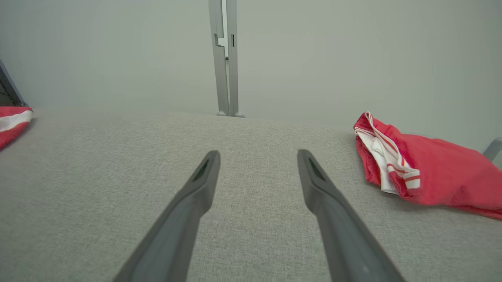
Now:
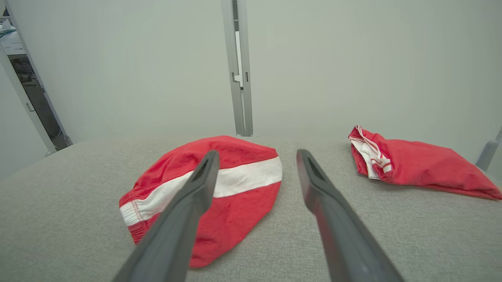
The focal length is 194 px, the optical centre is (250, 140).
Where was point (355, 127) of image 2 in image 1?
[364, 115]
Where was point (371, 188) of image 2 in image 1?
[384, 206]
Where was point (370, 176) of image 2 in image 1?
[384, 188]
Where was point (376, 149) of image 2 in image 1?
[395, 149]
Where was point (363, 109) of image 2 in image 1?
[367, 91]
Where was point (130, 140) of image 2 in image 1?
[75, 113]
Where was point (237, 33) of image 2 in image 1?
out of view
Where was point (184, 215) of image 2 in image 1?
on the gripper
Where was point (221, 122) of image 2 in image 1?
[201, 95]
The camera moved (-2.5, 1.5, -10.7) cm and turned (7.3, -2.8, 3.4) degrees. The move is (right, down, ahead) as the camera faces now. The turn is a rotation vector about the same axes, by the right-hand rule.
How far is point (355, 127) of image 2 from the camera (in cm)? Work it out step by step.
In image 1: (364, 115)
Lens distortion: small
Corrected for the turn = (364, 115) rotated by (-7.3, 2.8, -3.4) degrees = (375, 132)
Disparity in x = 375 - 355 = 20 px
Pixels from centre = 375 - 250 = 125 px
Depth = (focal length * move right - pixels from centre * move ahead) / disparity = (194 * (-2.5) - 125 * (-10.7)) / 20 = (-485 - (-1337.5)) / 20 = 852.5 / 20 = 42.6 cm
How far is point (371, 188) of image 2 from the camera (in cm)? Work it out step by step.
In image 1: (384, 206)
Lens distortion: small
Corrected for the turn = (384, 206) rotated by (-7.3, 2.8, -3.4) degrees = (411, 229)
Disparity in y = 229 - 188 = 41 px
Pixels from centre = 229 - 140 = 89 px
Depth = (focal length * move down - pixels from centre * move ahead) / disparity = (194 * 1.5 - 89 * (-10.7)) / 41 = (291 - (-952.3)) / 41 = 1243.3 / 41 = 30.3 cm
